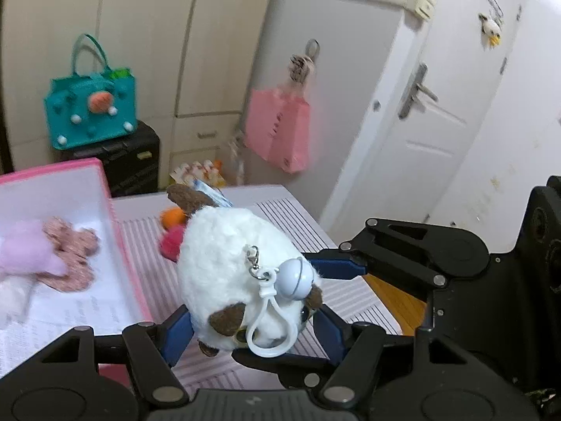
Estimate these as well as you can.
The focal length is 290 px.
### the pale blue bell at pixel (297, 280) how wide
1.8 centimeters wide.

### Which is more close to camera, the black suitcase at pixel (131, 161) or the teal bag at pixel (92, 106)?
The teal bag, I think.

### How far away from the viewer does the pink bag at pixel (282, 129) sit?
101.9 centimeters from the camera.

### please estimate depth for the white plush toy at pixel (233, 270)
Maybe 14.1 centimeters.

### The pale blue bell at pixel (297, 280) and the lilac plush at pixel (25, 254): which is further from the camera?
Farther: the lilac plush

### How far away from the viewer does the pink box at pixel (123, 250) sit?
25.2 centimeters or so.

